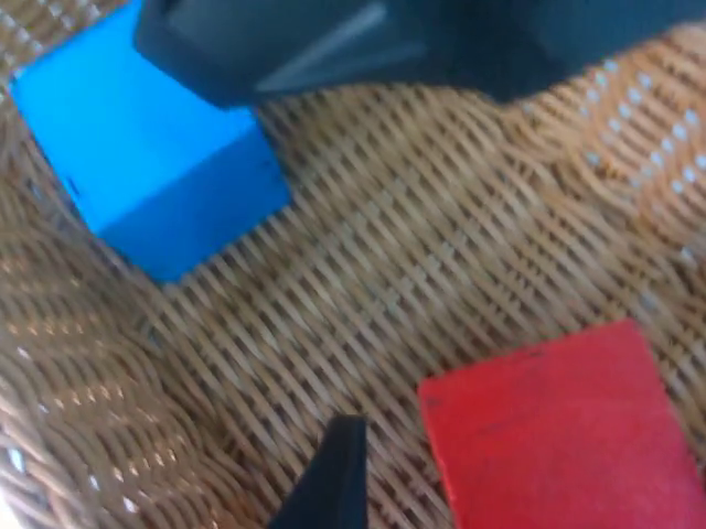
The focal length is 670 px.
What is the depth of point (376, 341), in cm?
20.3
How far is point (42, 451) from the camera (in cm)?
15.5
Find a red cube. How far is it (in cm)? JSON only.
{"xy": [556, 434], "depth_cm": 14.0}
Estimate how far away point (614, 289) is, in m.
0.198
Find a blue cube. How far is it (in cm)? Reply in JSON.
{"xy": [145, 182], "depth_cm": 17.0}
